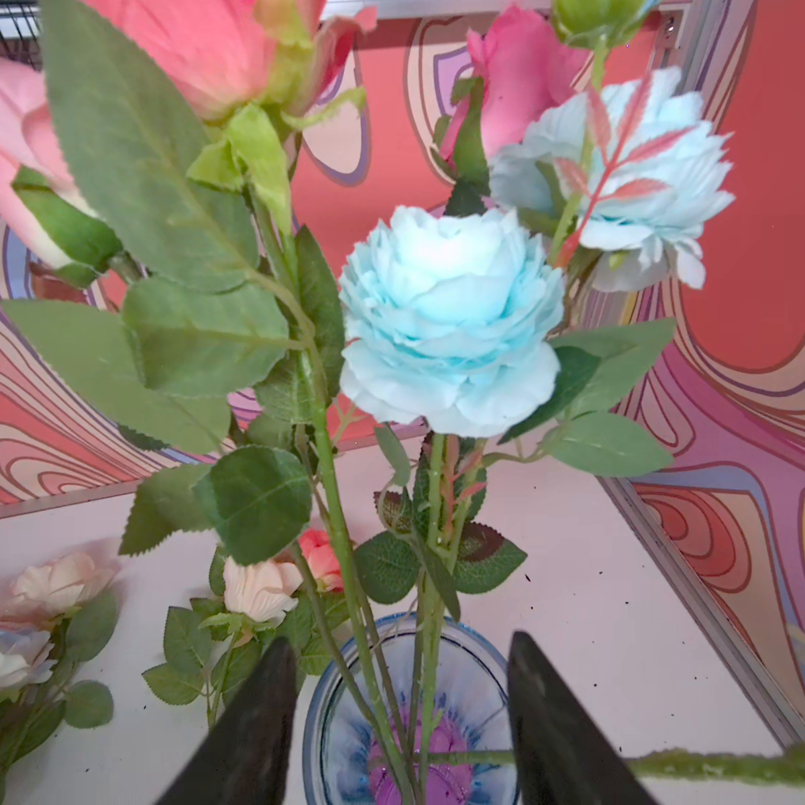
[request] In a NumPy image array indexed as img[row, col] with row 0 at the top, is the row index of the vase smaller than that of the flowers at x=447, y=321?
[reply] No
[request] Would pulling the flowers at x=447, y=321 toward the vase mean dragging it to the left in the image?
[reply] Yes
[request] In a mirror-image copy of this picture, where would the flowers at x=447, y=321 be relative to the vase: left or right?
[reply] Left
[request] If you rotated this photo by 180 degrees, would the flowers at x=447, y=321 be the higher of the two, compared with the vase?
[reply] No
